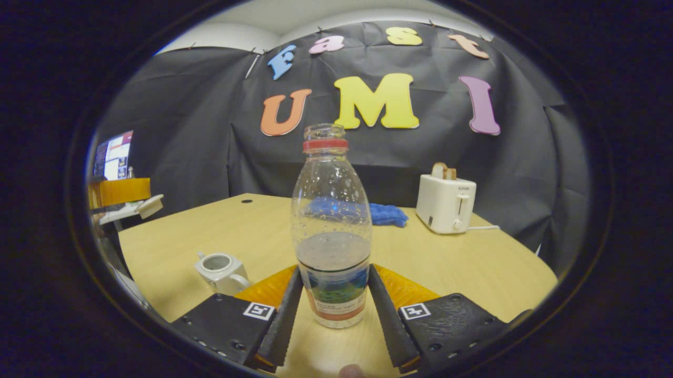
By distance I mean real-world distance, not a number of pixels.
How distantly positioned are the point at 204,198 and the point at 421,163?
1.25 metres

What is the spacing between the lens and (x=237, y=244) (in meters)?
0.33

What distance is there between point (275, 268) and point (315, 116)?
735 mm

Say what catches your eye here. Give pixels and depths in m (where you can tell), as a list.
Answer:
- white toaster [445,203]: 0.377 m
- clear water bottle [331,252]
- white teapot [221,265]
- white lid [150,206]

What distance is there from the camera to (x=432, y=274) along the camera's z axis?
0.23m

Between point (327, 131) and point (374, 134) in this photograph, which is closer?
point (327, 131)

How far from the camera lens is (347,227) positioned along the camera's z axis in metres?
0.10

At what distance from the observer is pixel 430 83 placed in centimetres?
48.1

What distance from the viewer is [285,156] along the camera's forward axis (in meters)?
0.79

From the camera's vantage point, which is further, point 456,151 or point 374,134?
point 374,134

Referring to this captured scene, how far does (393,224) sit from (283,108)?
85.2 centimetres

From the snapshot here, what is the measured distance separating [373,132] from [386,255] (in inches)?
20.72

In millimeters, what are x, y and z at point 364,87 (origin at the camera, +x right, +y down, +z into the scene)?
(118, -534, 610)

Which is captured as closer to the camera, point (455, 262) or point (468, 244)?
point (455, 262)

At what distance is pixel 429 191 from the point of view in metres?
0.46

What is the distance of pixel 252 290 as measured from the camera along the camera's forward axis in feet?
0.28

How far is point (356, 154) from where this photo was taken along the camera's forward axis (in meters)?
0.67

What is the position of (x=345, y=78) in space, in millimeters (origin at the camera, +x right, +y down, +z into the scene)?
(36, -630, 638)
